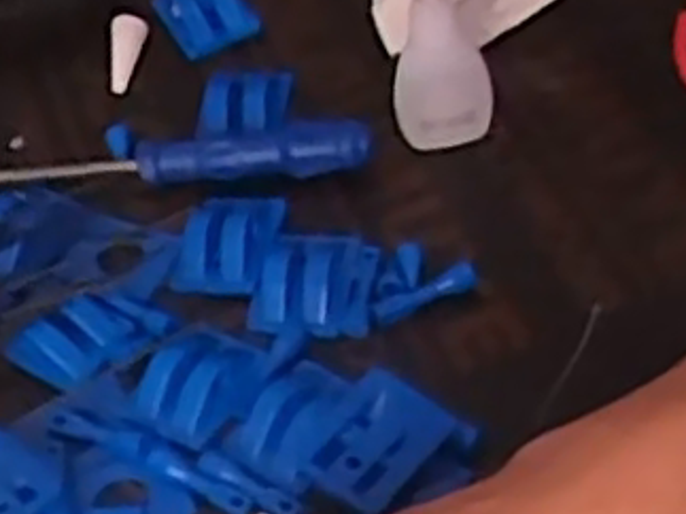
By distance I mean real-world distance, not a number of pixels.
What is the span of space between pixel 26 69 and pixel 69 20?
28mm

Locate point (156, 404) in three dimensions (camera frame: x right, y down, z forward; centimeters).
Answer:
(-6.1, 4.9, 44.1)

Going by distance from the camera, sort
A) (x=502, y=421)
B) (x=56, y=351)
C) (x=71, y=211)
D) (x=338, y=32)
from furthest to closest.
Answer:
(x=338, y=32) → (x=71, y=211) → (x=56, y=351) → (x=502, y=421)

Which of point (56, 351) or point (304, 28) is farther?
point (304, 28)

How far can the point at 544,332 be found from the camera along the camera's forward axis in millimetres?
437

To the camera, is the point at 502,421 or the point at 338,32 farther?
the point at 338,32

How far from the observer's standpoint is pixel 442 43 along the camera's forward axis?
467mm

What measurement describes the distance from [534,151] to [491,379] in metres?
0.105

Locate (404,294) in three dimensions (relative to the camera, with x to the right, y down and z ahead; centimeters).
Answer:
(2.1, 1.3, 45.6)

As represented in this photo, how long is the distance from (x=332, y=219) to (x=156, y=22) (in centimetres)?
14.0

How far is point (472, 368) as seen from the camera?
1.422 ft

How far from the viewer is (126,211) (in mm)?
516

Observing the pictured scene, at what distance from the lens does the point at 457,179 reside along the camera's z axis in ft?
1.621

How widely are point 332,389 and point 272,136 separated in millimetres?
112

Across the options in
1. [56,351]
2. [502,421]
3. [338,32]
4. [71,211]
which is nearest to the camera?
[502,421]

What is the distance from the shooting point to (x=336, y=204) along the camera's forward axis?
1.628 feet

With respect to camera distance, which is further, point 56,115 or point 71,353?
point 56,115

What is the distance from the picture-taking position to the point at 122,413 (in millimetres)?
445

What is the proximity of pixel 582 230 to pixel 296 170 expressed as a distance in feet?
0.361

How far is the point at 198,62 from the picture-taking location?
1.858 ft

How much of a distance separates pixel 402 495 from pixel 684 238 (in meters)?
0.142

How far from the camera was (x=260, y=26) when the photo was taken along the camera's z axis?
57.0cm

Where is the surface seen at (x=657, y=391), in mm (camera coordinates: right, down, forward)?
(86, 37, 356)
